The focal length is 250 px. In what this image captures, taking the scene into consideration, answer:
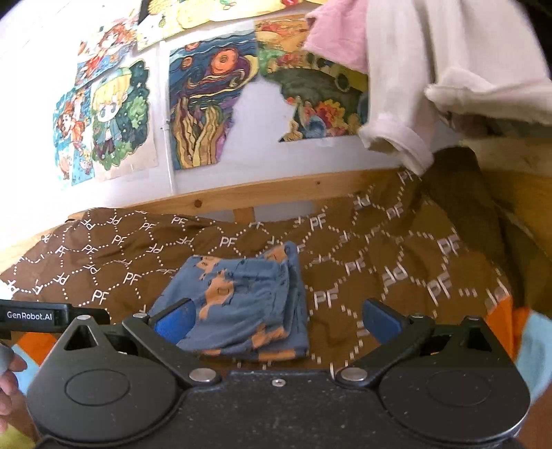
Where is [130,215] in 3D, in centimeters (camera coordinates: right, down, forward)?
(-35.7, -5.4, 54.4)

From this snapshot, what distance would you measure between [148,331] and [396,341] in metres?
0.082

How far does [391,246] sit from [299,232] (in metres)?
0.206

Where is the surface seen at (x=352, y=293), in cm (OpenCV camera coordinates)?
(9.3, 7.1, 31.4)

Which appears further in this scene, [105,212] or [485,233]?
[105,212]

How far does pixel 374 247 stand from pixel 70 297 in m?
0.526

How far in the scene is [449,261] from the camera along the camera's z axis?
257 millimetres

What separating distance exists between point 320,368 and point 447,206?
0.306 meters

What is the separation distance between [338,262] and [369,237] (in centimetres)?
6.7

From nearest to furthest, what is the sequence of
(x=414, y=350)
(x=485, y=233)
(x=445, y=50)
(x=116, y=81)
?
(x=414, y=350) → (x=445, y=50) → (x=485, y=233) → (x=116, y=81)

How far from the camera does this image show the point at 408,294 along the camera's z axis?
273mm

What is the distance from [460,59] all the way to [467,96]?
0.060m

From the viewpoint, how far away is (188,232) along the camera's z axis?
54.7 cm

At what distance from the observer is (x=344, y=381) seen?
0.053 m

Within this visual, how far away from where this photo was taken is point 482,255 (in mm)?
236

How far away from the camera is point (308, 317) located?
1.008 ft

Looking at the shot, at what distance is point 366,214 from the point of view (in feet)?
1.465

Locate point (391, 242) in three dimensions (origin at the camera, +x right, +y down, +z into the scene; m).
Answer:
(0.158, 0.008, 0.339)

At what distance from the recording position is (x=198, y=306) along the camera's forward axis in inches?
13.22

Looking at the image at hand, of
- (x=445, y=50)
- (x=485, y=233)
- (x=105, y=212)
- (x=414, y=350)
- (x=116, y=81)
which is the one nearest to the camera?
(x=414, y=350)

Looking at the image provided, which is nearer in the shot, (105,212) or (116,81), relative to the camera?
(105,212)

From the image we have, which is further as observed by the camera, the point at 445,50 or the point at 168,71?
the point at 168,71

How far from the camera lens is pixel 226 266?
1.236 ft
